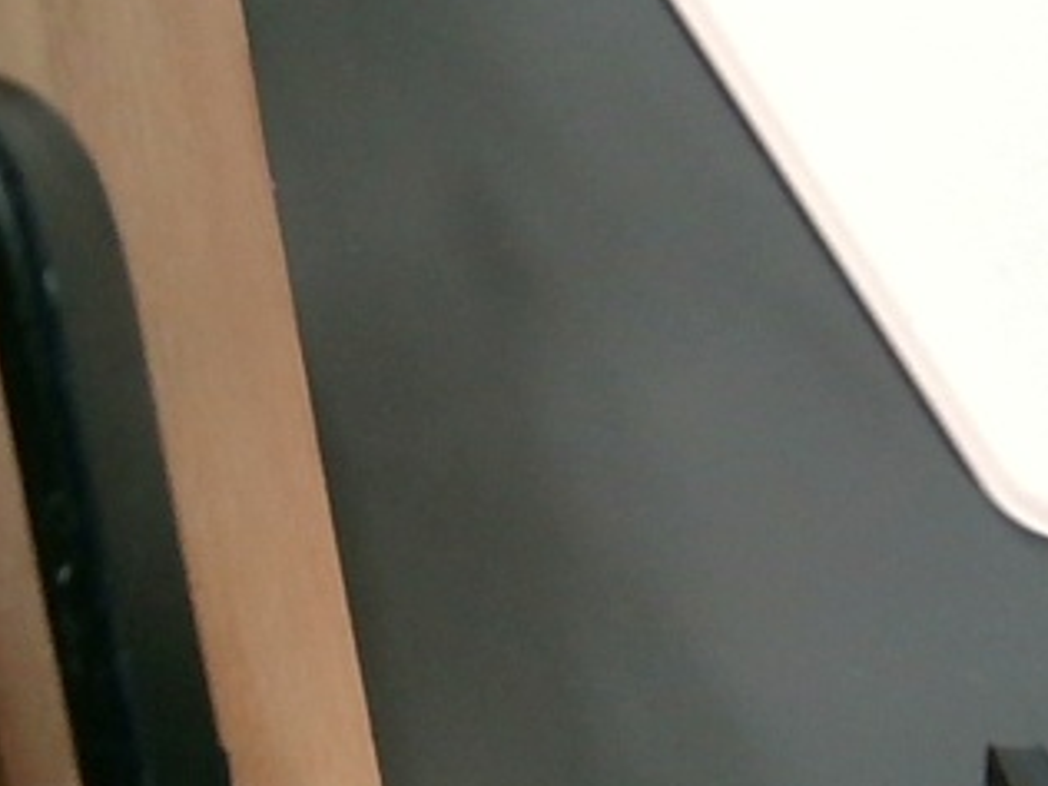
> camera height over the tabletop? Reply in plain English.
The camera is at 37.2 cm.
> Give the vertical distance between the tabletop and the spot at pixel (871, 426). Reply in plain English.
Its height is 0.0 cm.
